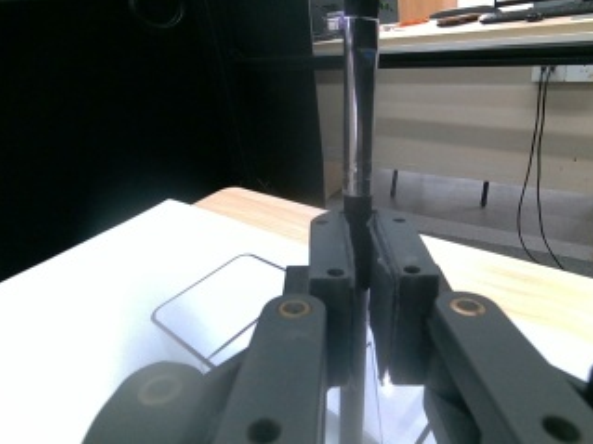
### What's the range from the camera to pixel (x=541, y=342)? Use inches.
9.9 in, roughly.

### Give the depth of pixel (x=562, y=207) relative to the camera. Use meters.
Looks like 1.575 m.

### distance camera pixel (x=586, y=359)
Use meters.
It's about 0.236 m away.

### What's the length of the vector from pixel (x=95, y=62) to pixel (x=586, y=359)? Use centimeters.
Around 132.2 cm.

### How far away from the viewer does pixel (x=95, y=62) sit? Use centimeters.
118.2 cm or so.

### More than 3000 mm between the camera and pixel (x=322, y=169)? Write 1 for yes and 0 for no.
0

